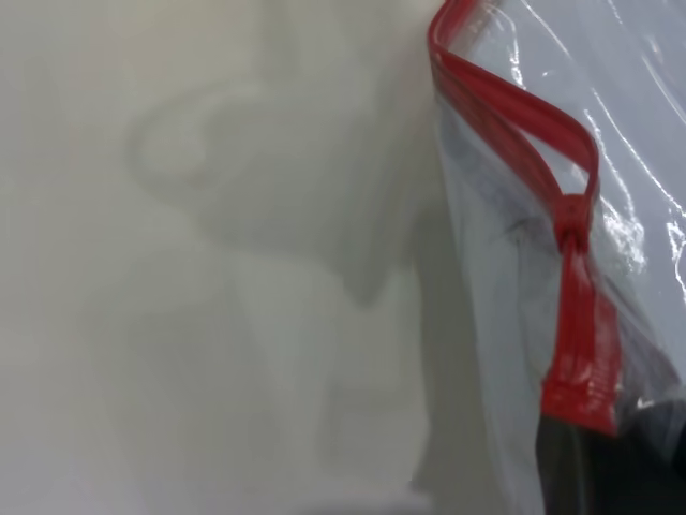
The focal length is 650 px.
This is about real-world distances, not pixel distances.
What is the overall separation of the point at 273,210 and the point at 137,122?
2.82 inches

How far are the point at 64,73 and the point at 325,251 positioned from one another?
0.464ft

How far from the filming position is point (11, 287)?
0.828 feet

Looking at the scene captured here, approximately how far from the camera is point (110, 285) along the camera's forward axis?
251 millimetres

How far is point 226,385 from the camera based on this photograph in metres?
0.236

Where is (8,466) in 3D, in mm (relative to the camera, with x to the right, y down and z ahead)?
(-120, 70, 232)

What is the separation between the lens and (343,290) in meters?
0.244

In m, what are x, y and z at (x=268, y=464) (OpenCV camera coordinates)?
(-0.028, 0.068, 0.225)

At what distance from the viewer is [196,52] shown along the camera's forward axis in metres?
0.286

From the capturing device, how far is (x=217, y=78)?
28.1cm

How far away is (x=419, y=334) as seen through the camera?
0.241 m

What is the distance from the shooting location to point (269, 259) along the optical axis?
0.251 m

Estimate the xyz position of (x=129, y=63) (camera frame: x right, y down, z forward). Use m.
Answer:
(-0.095, -0.087, 0.286)

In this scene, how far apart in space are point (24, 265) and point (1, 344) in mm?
31

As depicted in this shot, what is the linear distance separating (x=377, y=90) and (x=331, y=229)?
65mm

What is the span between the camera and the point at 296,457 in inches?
8.85

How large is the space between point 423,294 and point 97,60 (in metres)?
0.175

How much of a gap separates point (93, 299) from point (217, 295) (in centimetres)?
4.7
